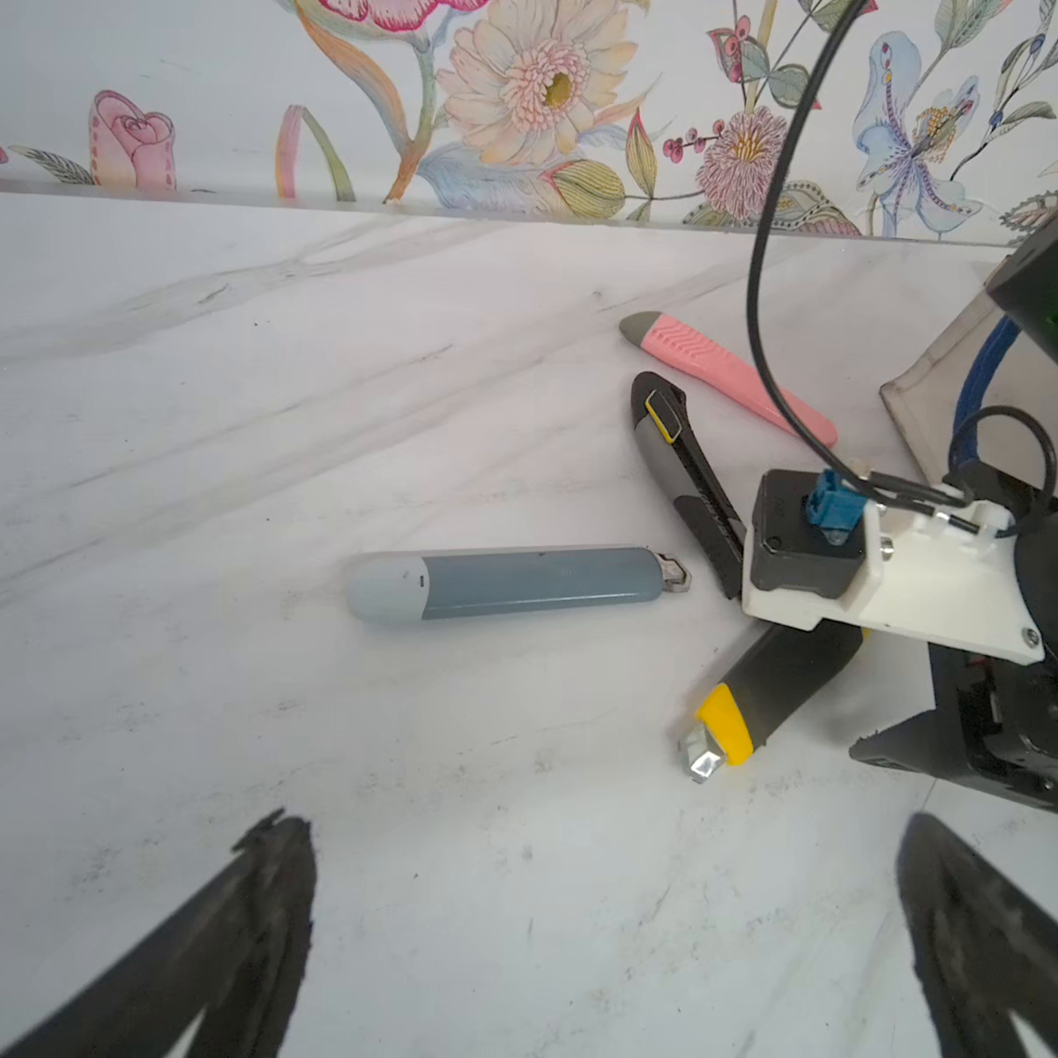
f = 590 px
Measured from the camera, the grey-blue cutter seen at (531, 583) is 0.276 m away.
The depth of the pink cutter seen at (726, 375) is 0.389 m.
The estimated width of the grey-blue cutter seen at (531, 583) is 0.029 m.
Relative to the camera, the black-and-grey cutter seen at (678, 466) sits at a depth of 0.329 m.
